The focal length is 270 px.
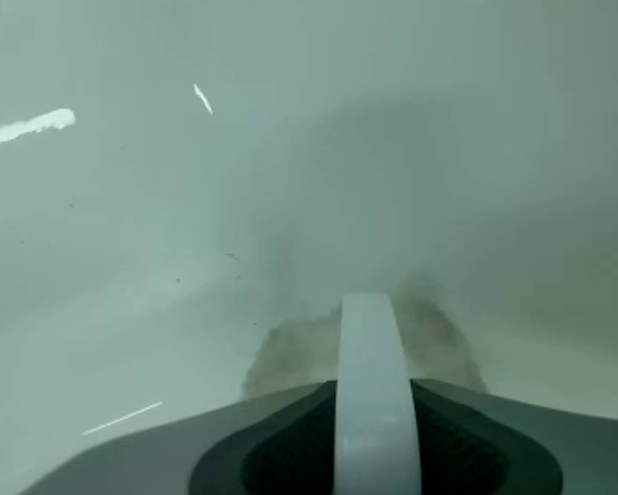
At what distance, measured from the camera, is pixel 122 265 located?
0.192 m

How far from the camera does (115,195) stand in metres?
0.196

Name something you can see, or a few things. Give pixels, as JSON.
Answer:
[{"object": "greyish wad", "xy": [300, 342]}]

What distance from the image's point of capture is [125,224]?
196 millimetres

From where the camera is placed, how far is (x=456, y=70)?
0.183 meters
